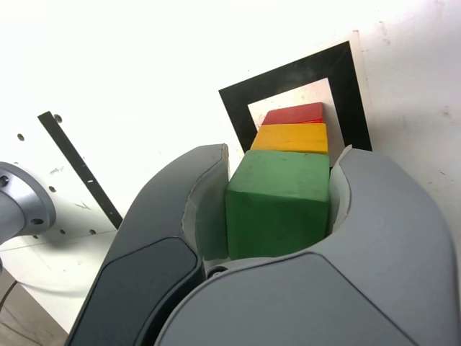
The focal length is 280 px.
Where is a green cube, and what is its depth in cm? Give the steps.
Position in the image: (277, 200)
Edge pixels: (226, 204), (328, 204)
Size in the image = 328 - 226 = 102 px
Real size ≈ 3.8 cm
Distance from the camera = focal length × real size / size in the image = 280 × 3.8 / 102 = 10.4 cm
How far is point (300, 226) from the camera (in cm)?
10.4
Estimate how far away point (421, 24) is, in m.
0.169
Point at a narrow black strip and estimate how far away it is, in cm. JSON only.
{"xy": [65, 144], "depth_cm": 29.1}
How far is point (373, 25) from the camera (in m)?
0.175
